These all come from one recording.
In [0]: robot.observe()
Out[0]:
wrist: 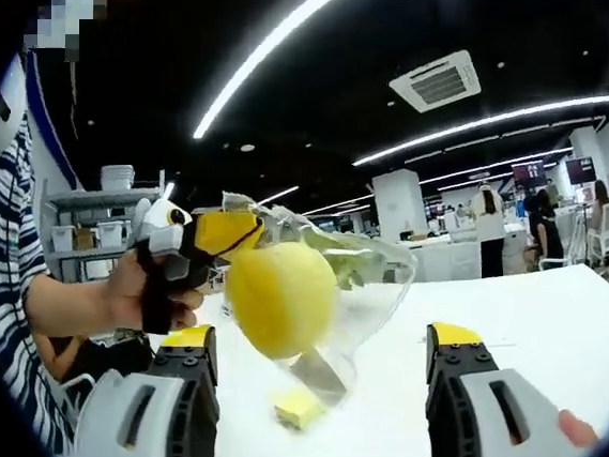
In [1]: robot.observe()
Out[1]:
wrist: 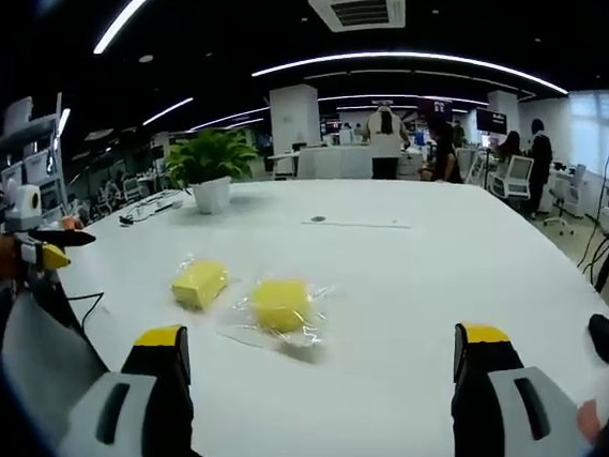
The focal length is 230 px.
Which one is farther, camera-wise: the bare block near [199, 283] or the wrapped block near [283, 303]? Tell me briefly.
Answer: The bare block, by depth.
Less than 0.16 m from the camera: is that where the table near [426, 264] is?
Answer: Nope.
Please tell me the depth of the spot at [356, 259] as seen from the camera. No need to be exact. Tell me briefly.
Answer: 0.4 m.
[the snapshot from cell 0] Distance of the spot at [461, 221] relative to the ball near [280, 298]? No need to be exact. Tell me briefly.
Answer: About 5.2 m.
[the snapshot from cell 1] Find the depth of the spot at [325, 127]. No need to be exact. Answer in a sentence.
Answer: The spot at [325, 127] sits about 5.2 m away.
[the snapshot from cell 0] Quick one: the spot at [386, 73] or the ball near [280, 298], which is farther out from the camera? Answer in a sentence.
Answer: It's the spot at [386, 73].
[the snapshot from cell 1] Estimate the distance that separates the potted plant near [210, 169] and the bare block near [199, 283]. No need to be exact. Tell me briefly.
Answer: approx 0.6 m
